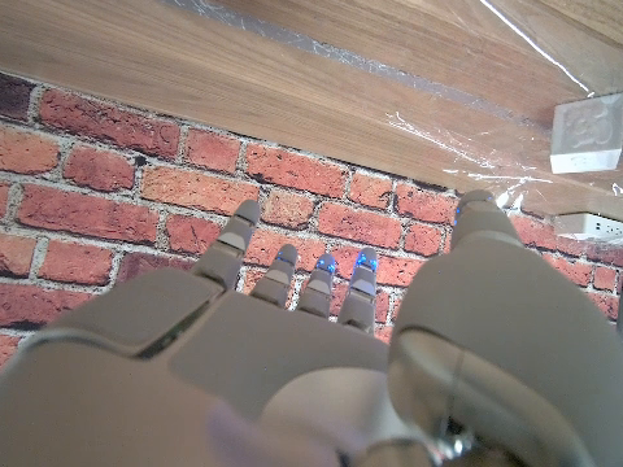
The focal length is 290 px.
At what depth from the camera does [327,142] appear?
1.593ft

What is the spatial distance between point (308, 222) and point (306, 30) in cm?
31.9

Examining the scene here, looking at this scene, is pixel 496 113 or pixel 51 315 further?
pixel 51 315

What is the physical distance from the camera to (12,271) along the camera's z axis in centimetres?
45.7

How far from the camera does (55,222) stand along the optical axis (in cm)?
47.0

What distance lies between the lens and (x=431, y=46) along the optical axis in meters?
0.248

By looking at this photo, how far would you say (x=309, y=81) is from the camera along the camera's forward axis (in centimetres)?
33.2

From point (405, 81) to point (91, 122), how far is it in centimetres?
47.6

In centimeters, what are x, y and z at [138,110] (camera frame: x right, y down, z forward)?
(-27.7, -18.3, 49.9)

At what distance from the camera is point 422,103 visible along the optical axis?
330 mm

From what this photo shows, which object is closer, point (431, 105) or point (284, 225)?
point (431, 105)

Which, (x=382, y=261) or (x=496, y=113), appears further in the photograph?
(x=382, y=261)

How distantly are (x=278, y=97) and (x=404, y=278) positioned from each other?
39.7 cm

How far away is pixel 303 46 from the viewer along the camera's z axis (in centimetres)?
28.1

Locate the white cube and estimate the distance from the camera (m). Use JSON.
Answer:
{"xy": [588, 134], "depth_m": 0.264}

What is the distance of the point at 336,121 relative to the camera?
0.409m

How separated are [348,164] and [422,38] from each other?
32.3 cm

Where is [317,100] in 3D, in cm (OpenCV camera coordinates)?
(0.9, -15.4, 36.9)
